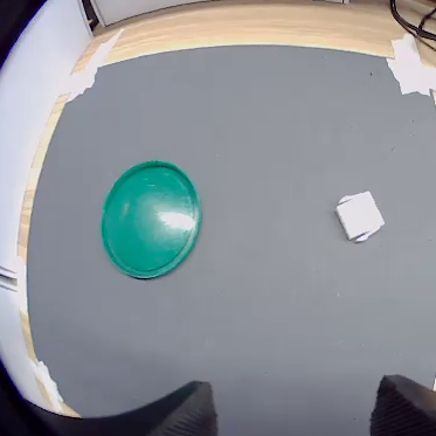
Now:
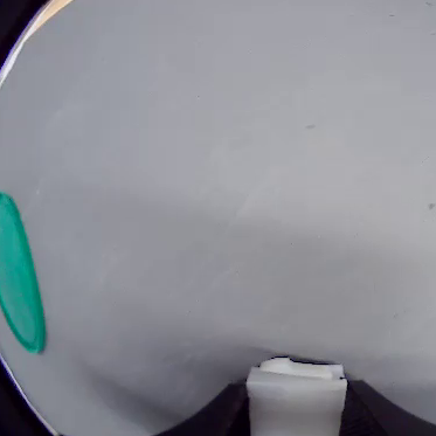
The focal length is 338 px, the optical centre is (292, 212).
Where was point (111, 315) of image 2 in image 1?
[271, 204]
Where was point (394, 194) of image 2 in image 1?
[377, 146]
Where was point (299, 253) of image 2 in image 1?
[351, 165]
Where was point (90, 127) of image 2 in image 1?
[252, 129]
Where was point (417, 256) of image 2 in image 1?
[390, 164]
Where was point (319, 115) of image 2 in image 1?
[349, 124]
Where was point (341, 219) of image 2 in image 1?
[362, 154]
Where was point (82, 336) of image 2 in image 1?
[244, 226]
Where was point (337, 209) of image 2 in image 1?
[360, 151]
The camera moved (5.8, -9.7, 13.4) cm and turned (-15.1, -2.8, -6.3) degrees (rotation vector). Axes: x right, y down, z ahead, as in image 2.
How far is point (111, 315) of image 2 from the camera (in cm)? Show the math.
Same point in image 1: (271, 204)
Lens distortion: too large to triangulate
Estimated depth ≈ 8.2 cm
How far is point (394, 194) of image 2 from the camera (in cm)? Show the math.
Same point in image 1: (377, 146)
Lens distortion: too large to triangulate
Estimated depth ≈ 8.0 cm
